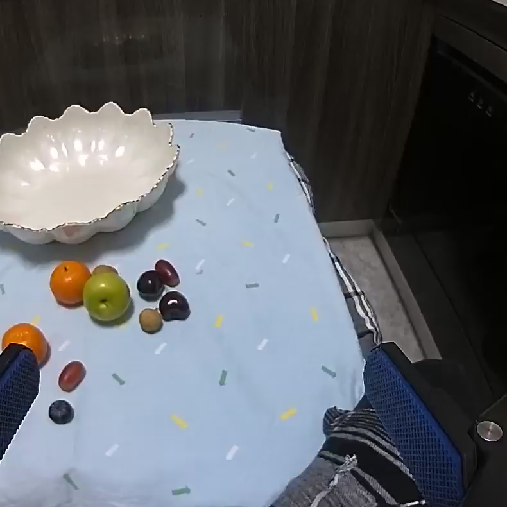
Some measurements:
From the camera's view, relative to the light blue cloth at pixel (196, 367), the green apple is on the left.
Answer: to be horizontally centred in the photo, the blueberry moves right.
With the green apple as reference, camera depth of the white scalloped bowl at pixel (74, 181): farther.
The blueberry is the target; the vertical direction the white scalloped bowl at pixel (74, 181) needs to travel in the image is down.
